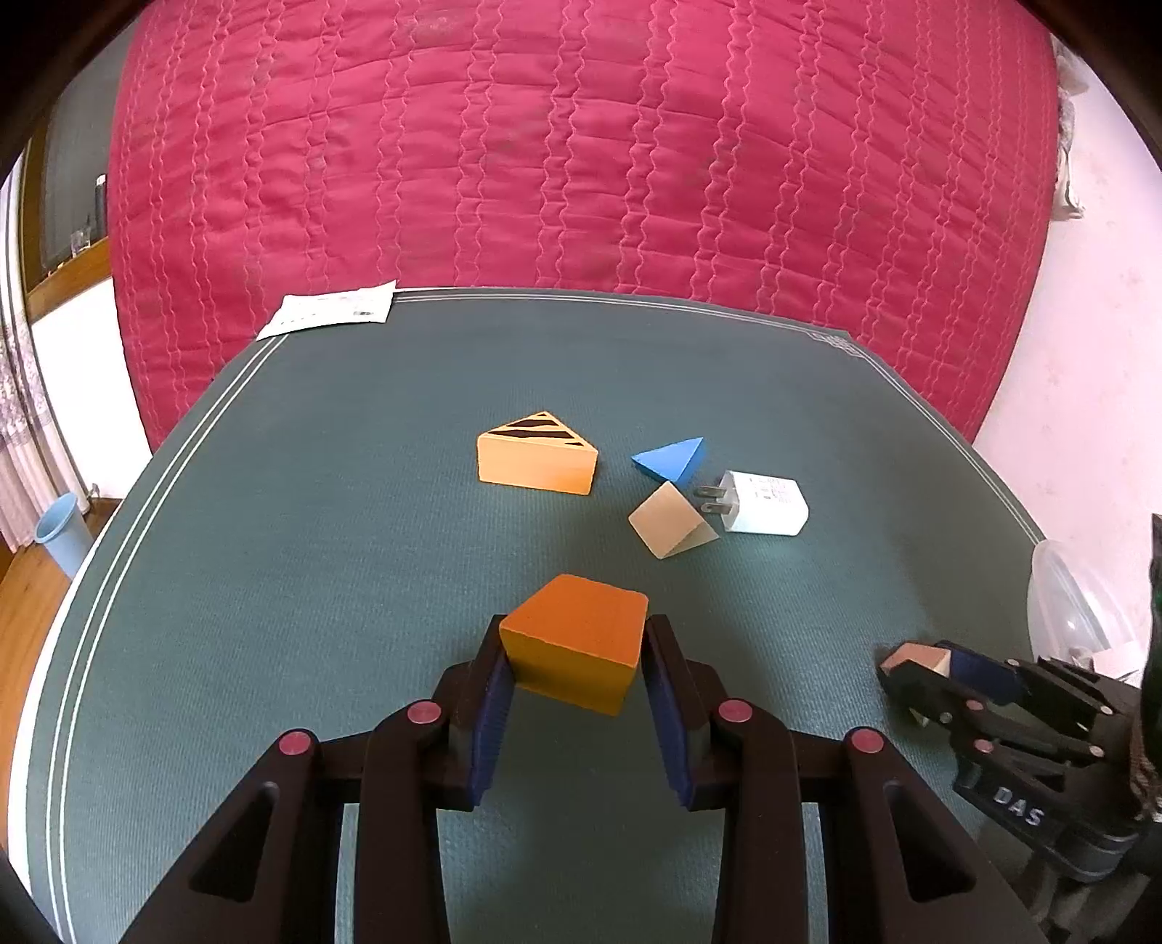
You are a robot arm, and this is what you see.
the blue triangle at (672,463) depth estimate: 8.8 in
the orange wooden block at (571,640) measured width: 1.3 in
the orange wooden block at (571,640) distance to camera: 3.9 in
